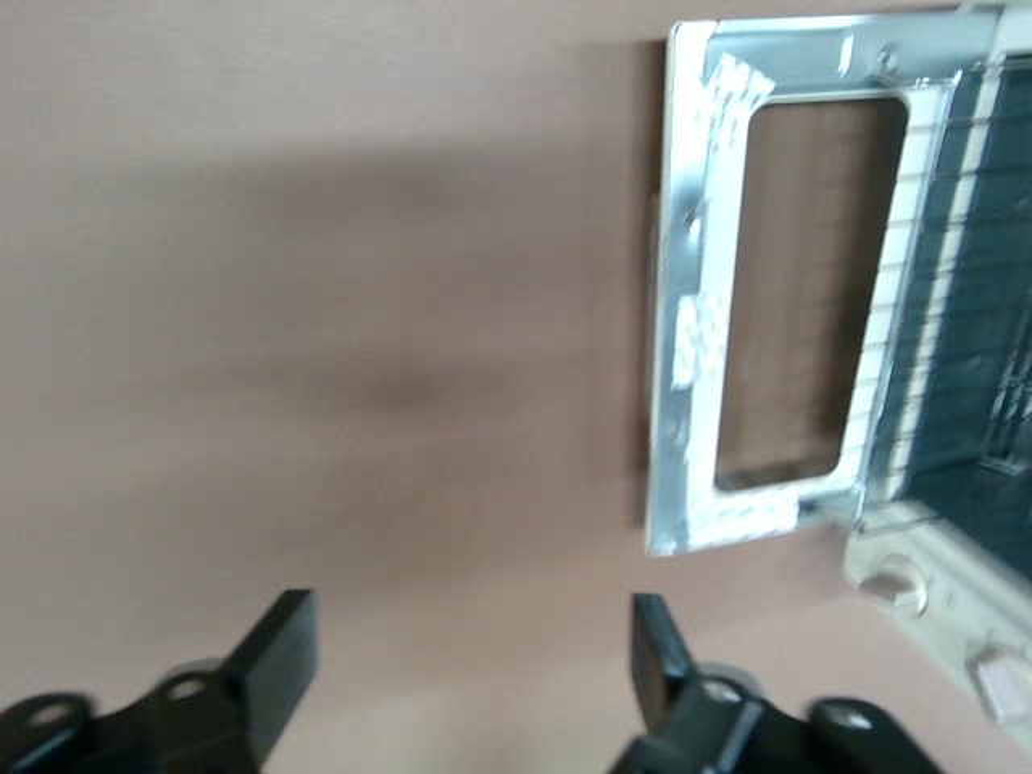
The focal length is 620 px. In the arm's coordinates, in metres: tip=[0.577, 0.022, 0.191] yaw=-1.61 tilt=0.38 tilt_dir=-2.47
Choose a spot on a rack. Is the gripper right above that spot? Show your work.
Rack: pixel (984, 323)
Spot straight below the gripper: (411, 346)
Offset right in the image ≈ 0.338 m
Offset up in the image ≈ -0.009 m (measured parallel to the ground, though from here the point appears above the landing spot)
Image right, in the arm's axes = (cos(yaw), sin(yaw)) = (cos(-1.61), sin(-1.61)) = (-0.039, -0.999)
Image up, in the arm's axes = (-sin(yaw), cos(yaw)) = (0.999, -0.039)
Move = offset right × image right + offset up × image up = 0.338 × (-0.039, -0.999) + (-0.009) × (0.999, -0.039) = (-0.022, -0.337) m
New position = tip + move = (0.577, 0.022) + (-0.022, -0.337) = (0.555, -0.315) m
Distance to move = √((-0.022)² + (-0.337)²) = 0.338 m
Lined up (within 0.02 m)? 0.338 ≥ 0.02, so no
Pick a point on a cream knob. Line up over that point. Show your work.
Cream knob: pixel (890, 586)
Spot straight below the gripper: (411, 346)
Offset right in the image ≈ 0.283 m
Offset up in the image ≈ -0.170 m
Image right, in the arm's axes = (cos(yaw), sin(yaw)) = (cos(-1.61), sin(-1.61)) = (-0.039, -0.999)
Image up, in the arm's axes = (-sin(yaw), cos(yaw)) = (0.999, -0.039)
Move = offset right × image right + offset up × image up = 0.283 × (-0.039, -0.999) + (-0.170) × (0.999, -0.039) = (-0.181, -0.276) m
New position = tip + move = (0.577, 0.022) + (-0.181, -0.276) = (0.396, -0.254) m
Distance to move = √((-0.181)² + (-0.276)²) = 0.330 m
Lined up before moving (within 0.02 m)? 0.330 ≥ 0.02, so no
